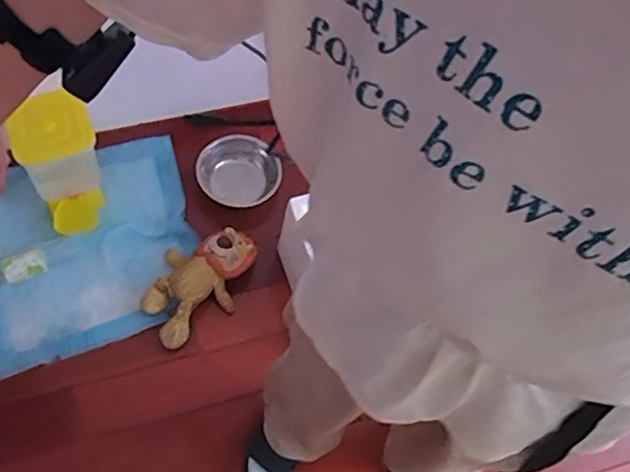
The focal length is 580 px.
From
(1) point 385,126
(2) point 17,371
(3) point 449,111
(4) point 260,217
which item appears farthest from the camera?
(4) point 260,217

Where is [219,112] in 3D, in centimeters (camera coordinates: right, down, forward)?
(-26.4, -33.4, 158.3)

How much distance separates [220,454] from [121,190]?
0.700m

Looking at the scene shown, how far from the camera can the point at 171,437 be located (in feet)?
4.012

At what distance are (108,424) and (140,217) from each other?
51.4 centimetres

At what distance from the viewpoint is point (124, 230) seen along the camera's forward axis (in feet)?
4.631

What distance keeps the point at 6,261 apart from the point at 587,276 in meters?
1.313

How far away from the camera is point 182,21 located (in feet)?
1.220

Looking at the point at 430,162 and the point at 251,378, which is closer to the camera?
the point at 430,162

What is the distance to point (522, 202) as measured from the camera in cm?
25.3

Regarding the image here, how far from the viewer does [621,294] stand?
0.853 feet

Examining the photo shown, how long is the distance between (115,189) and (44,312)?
0.363 meters

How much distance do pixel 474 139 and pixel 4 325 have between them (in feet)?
4.221

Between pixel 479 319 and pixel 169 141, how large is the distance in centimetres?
133.9

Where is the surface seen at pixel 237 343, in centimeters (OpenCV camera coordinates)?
(-18.5, 25.2, 134.1)

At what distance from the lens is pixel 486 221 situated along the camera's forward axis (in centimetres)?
26.7

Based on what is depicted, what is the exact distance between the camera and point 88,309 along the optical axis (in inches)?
51.42

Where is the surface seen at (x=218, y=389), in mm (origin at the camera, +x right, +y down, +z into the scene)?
(-219, 349, 1289)

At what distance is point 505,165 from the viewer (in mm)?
245

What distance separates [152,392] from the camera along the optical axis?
49.25 inches

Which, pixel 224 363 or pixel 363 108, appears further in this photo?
pixel 224 363

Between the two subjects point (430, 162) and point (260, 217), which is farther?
point (260, 217)

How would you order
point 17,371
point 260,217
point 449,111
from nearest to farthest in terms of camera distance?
1. point 449,111
2. point 17,371
3. point 260,217
